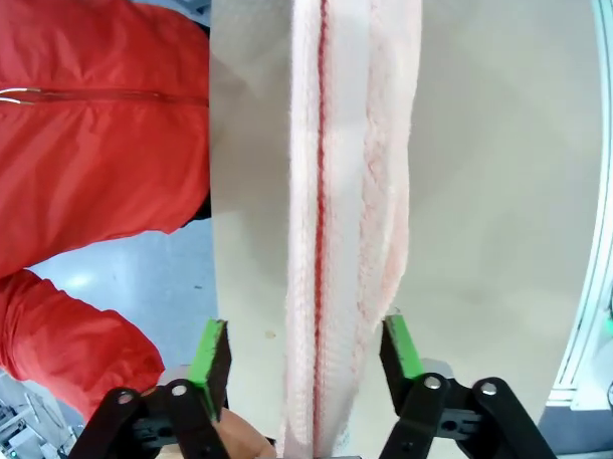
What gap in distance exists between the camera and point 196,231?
166.7cm

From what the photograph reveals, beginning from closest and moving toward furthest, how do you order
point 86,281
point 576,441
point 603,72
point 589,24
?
point 589,24 < point 603,72 < point 576,441 < point 86,281

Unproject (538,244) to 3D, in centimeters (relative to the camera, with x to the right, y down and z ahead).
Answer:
(32.5, 2.0, 44.0)

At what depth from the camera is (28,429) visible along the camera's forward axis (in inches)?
123.04

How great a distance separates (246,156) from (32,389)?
398.5 centimetres

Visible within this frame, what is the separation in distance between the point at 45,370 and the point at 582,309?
0.85 m

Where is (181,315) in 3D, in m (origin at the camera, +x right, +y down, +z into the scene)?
(-0.663, 0.456, 1.819)

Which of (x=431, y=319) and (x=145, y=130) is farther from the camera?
(x=431, y=319)

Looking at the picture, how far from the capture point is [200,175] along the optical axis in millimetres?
572

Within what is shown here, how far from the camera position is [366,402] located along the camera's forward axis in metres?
0.58

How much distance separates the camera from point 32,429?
3.17 meters

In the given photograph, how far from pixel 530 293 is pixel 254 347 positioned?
0.47 metres

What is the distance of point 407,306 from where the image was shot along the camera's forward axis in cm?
52.2

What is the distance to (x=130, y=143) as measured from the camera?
411 mm

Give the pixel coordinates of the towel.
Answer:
[339,189]

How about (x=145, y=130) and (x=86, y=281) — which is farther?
(x=86, y=281)

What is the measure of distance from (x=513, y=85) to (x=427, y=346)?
0.40m

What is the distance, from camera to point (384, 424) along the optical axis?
0.58 m
